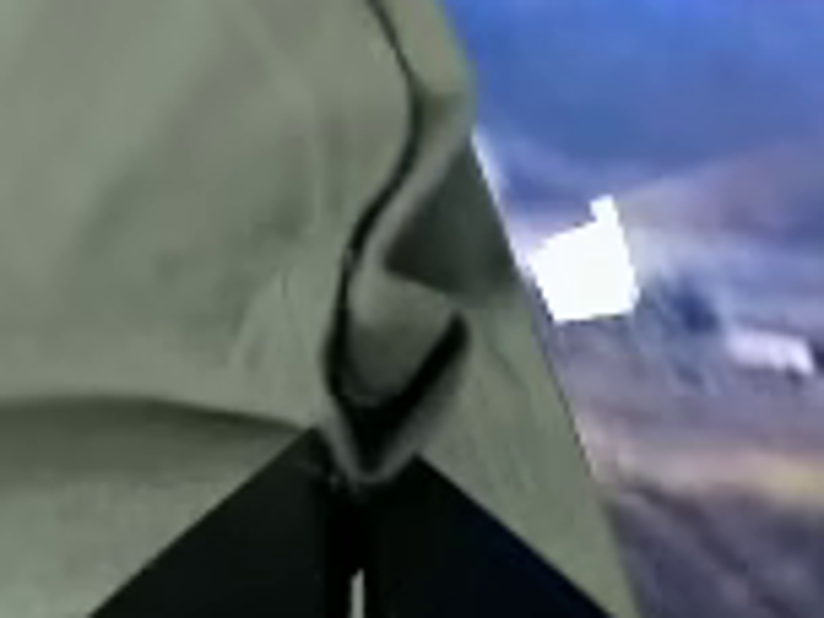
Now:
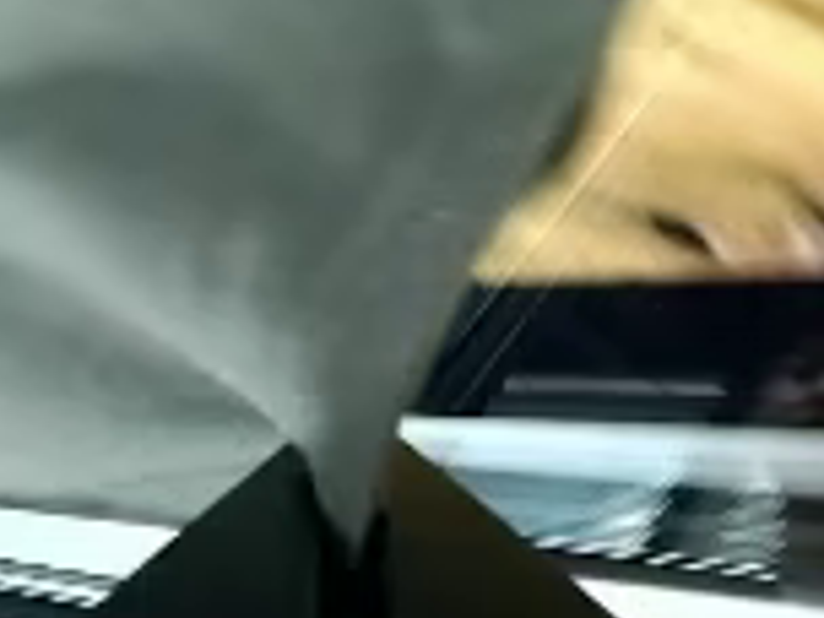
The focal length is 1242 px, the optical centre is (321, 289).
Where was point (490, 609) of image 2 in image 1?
on the gripper
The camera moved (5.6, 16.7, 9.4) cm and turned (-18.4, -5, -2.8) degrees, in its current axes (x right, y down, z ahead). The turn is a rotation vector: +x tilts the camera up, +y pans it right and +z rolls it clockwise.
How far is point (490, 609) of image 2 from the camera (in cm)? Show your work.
Match in image 1: it moves with the camera, so can't triangulate
Estimated depth: about 13.6 cm
